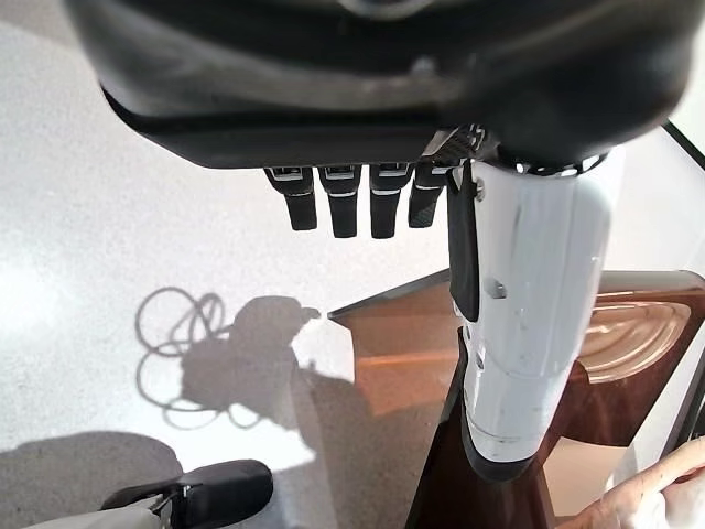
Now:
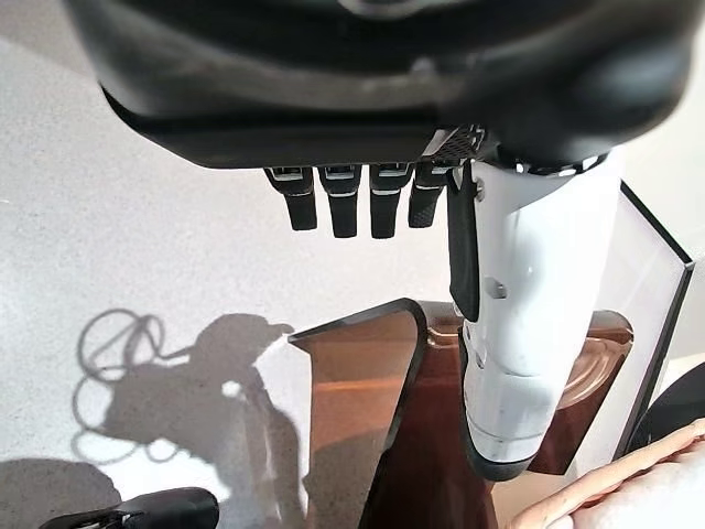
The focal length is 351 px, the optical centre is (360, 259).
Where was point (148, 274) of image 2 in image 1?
[189, 257]
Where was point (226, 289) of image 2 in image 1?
[264, 268]
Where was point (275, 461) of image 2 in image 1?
[324, 433]
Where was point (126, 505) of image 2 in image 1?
[187, 477]
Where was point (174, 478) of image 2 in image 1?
[229, 451]
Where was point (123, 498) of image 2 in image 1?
[184, 470]
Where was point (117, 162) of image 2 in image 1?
[150, 148]
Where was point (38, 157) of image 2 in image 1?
[76, 147]
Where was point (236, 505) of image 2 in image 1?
[289, 475]
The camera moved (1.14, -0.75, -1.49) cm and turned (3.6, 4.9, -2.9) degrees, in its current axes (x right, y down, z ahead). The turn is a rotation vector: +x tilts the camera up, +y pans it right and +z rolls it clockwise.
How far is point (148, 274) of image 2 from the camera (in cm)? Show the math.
Match in image 1: (189, 257)
Lens distortion: small
Corrected for the turn = (189, 257) rotated by (-3.6, -4.9, 2.9) degrees = (150, 270)
Shift in y = 270 - 274 = -4 px, too small to triangulate
Depth: about 50.0 cm
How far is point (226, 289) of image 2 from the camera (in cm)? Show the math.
Match in image 1: (264, 268)
Lens distortion: small
Corrected for the turn = (264, 268) rotated by (-3.6, -4.9, 2.9) degrees = (230, 285)
Shift in x = 230 - 226 = 4 px, too small to triangulate
Depth: about 54.0 cm
